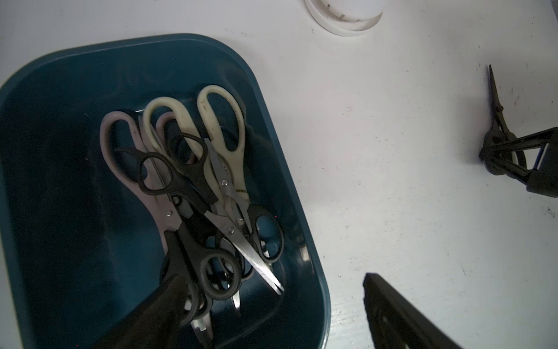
The distance separating the storage box at (60, 181) from the fingertips is 17.1 cm.
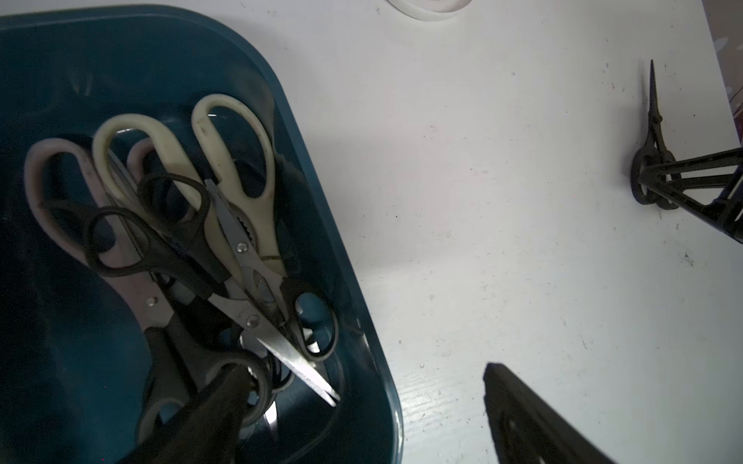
The distance separating the box at (317, 208) from the fingertips is 7.0 cm.
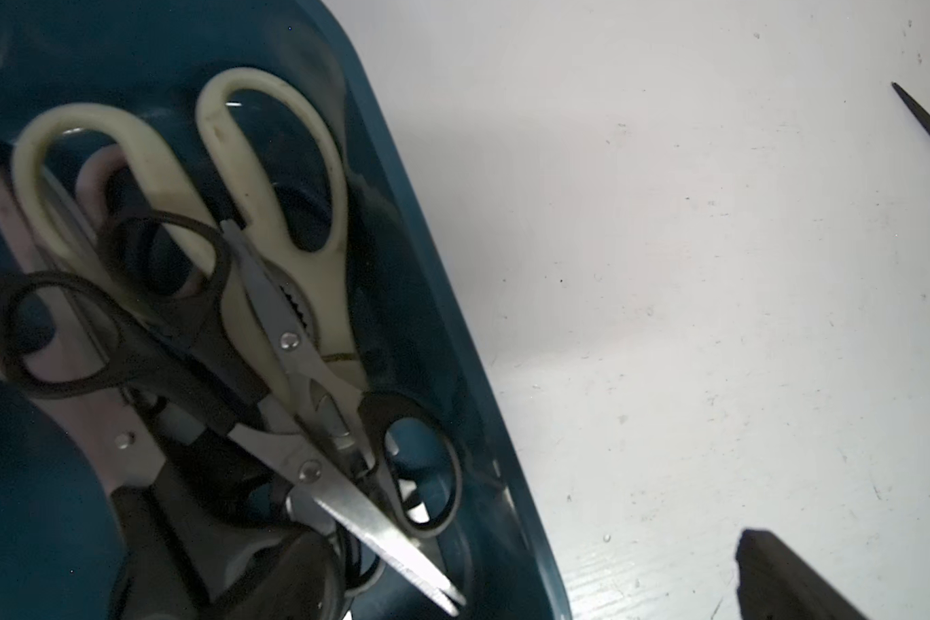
The distance separating the dark teal storage box at (507, 456) from the fingertips is 3.3 cm.
